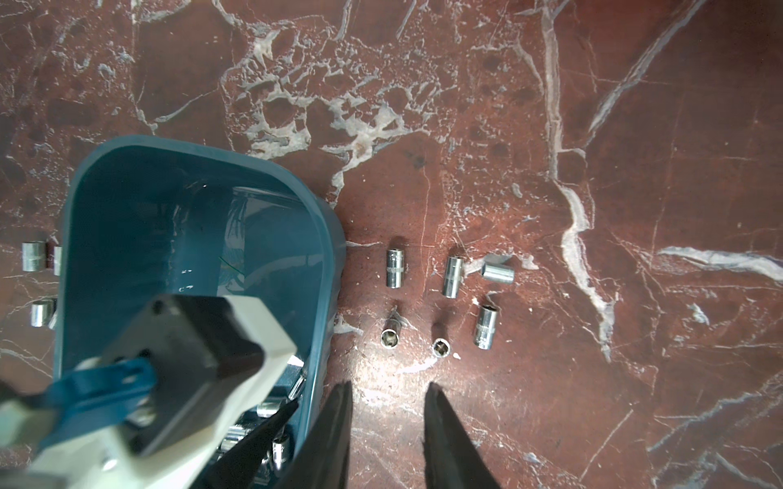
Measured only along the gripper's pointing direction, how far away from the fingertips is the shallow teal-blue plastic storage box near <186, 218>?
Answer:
~14.0 cm
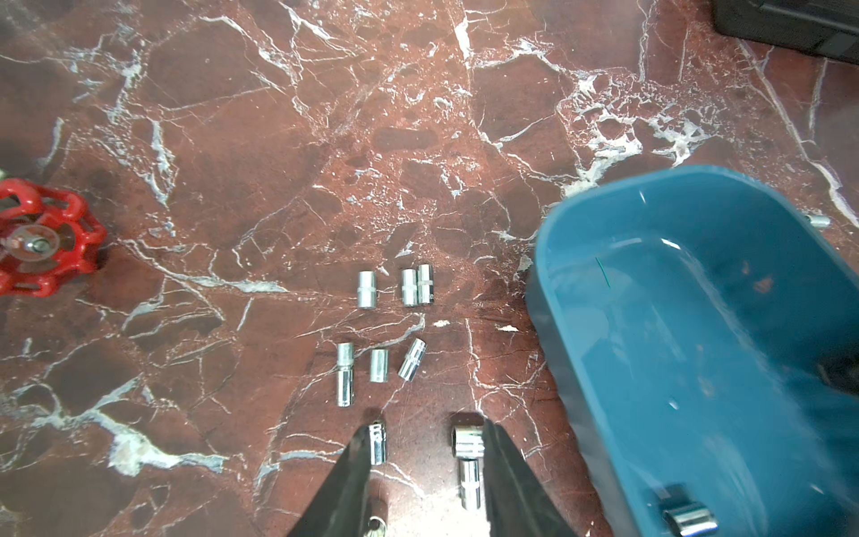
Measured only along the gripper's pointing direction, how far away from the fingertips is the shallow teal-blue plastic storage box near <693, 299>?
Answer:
~12.8 cm
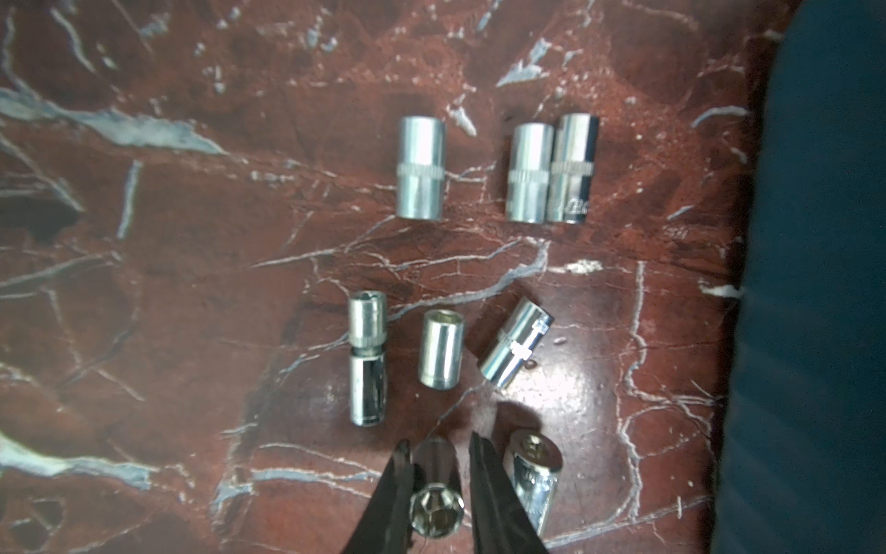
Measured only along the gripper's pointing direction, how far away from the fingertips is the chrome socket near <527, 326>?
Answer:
~1.2 cm
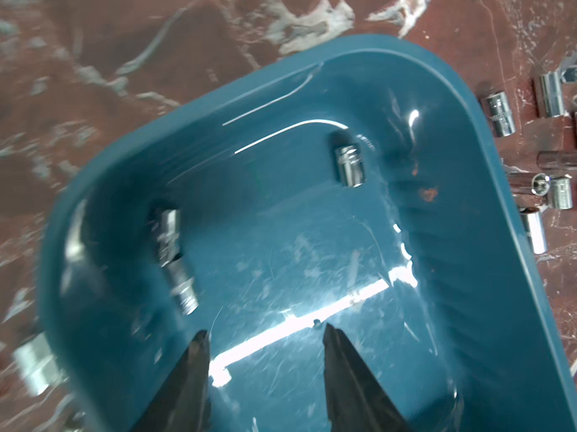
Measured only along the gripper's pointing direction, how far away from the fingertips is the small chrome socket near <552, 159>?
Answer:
~10.8 cm
